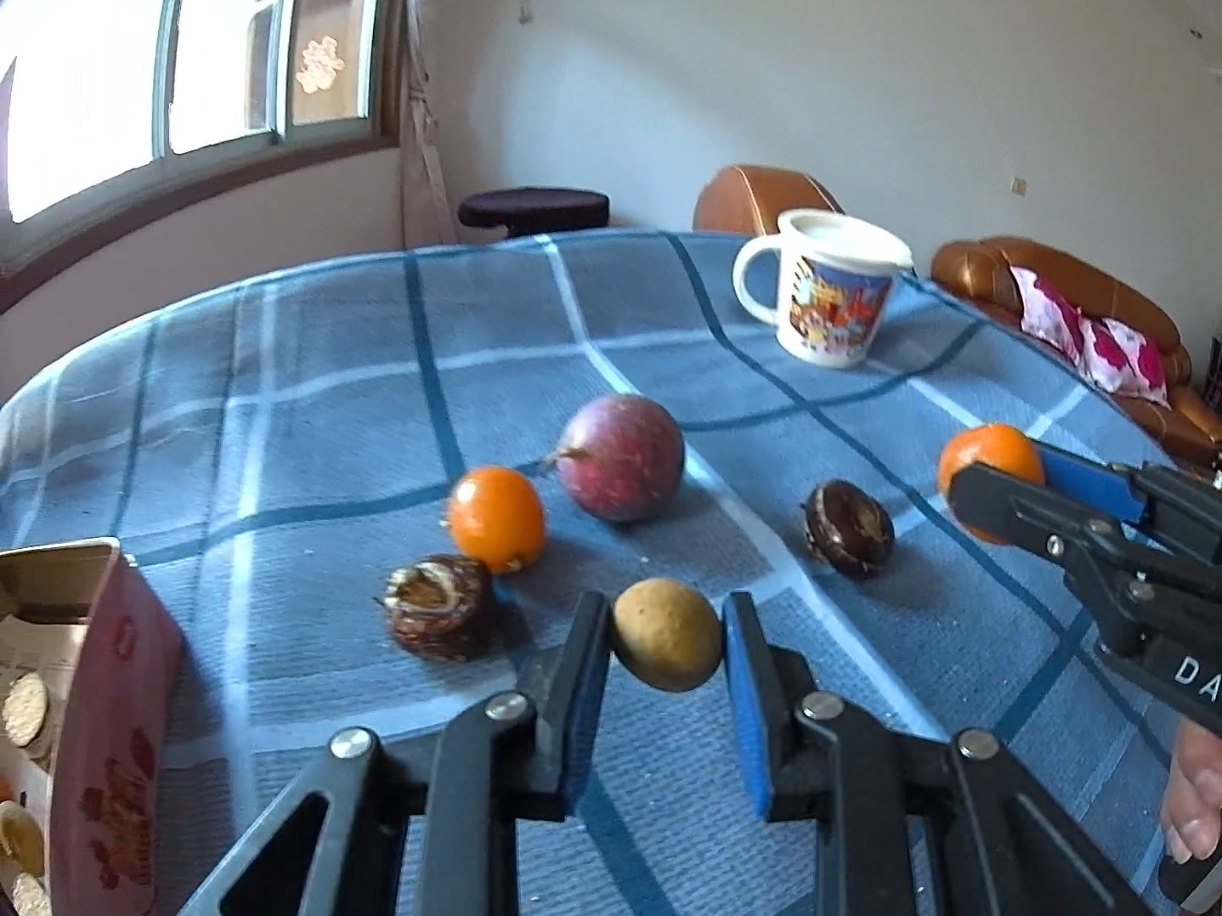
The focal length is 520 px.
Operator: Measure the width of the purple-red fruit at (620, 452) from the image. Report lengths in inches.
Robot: 1.9 inches
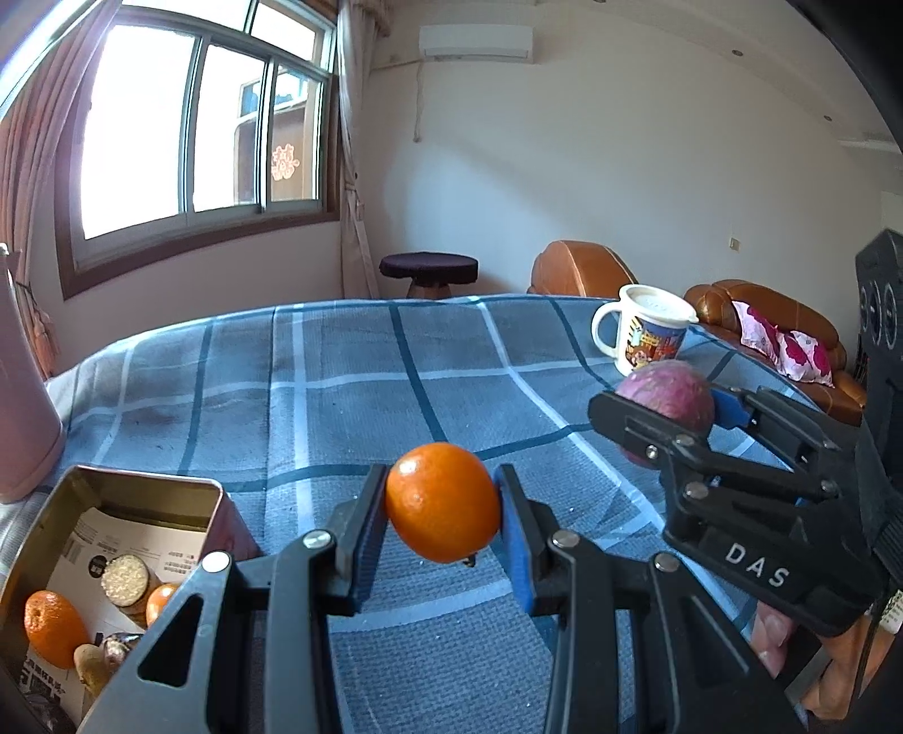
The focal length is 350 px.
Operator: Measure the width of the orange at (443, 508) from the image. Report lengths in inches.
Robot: 1.3 inches
